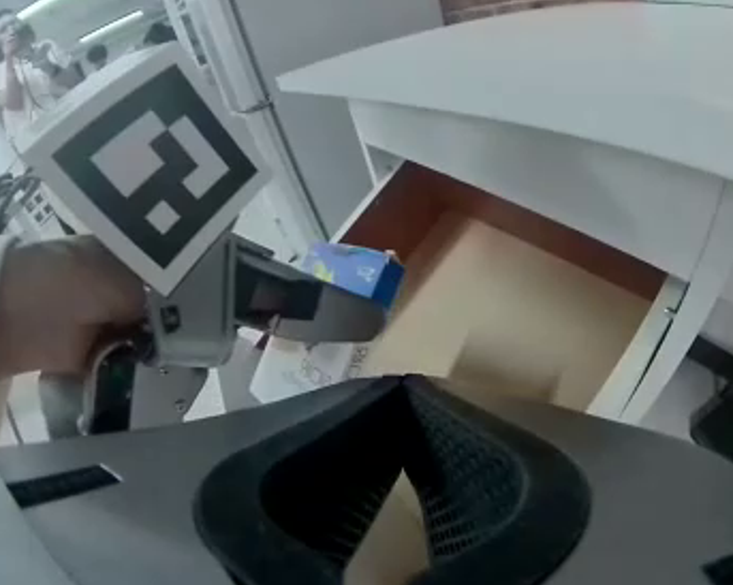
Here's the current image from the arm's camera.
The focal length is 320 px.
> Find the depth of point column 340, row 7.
roughly 50.1 cm
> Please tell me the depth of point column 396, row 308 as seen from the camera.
roughly 37.5 cm
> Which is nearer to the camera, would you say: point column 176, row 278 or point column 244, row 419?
point column 244, row 419
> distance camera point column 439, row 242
roughly 37.7 cm
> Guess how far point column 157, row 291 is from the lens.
roughly 11.1 cm
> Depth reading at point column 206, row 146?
roughly 10.5 cm
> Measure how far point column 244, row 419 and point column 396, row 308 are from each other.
roughly 29.5 cm
